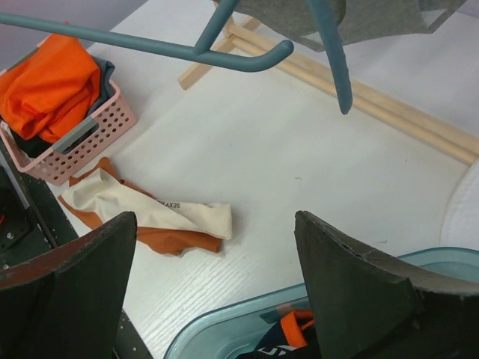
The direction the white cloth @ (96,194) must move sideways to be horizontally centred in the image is right.
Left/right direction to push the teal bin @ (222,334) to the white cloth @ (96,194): left.
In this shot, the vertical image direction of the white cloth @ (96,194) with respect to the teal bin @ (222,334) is up.
